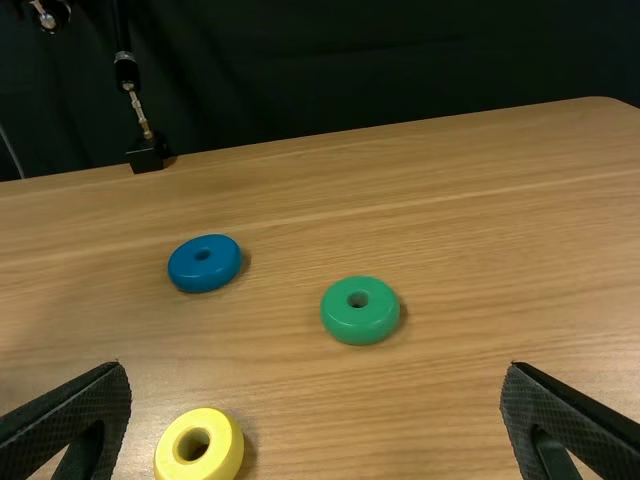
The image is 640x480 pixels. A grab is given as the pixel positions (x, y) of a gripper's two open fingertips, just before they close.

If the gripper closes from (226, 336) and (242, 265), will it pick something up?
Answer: No

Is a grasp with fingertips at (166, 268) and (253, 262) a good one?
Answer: Yes

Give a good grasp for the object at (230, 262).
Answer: [[160, 286], [251, 251]]

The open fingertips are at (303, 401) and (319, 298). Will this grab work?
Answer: No

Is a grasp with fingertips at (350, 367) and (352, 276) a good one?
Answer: Yes

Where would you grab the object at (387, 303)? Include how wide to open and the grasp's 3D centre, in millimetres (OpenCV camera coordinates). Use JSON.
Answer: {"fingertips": [[308, 319], [413, 312]], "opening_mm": 79, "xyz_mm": [35, 56, 291]}

